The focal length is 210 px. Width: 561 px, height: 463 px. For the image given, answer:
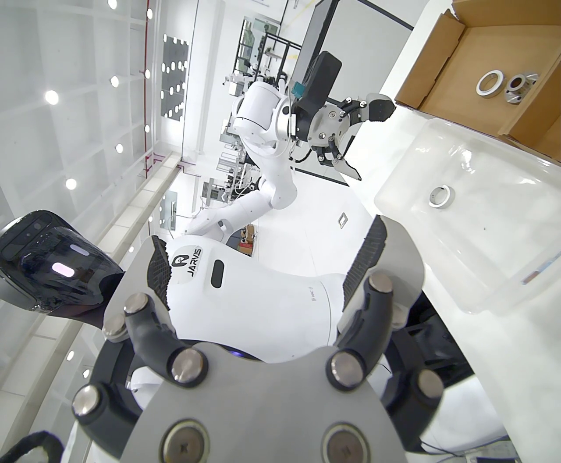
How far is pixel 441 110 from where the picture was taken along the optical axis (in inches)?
17.87

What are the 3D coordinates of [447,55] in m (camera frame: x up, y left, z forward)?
(0.399, -0.426, 0.446)

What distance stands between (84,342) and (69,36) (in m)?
4.967

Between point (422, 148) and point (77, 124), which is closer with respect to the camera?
point (422, 148)

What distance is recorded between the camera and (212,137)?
5.424 meters

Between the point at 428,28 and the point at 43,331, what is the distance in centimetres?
523.3

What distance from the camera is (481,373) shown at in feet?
0.931

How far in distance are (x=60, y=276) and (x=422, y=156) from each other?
76.1 centimetres

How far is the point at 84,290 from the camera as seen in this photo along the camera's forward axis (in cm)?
39.4

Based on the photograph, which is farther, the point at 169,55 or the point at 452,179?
the point at 169,55

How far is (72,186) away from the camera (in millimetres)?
3688

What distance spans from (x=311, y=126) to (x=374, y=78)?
0.820 m

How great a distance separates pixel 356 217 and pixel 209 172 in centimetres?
495.9

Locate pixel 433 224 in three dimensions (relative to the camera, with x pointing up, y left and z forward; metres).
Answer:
(-0.001, -0.350, 0.427)

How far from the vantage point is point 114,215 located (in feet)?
15.814

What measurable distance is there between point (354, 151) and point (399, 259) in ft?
2.772

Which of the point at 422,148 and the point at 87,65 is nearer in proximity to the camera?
the point at 422,148

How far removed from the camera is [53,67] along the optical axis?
9.340ft

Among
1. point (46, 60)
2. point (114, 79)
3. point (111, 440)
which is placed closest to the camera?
point (111, 440)

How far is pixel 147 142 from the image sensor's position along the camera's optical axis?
548.6 cm

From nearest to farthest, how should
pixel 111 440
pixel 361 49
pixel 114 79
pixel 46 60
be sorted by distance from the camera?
pixel 111 440, pixel 361 49, pixel 46 60, pixel 114 79

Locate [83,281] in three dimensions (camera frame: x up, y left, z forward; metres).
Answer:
(-0.110, 0.355, 0.397)

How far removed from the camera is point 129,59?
4.207 meters
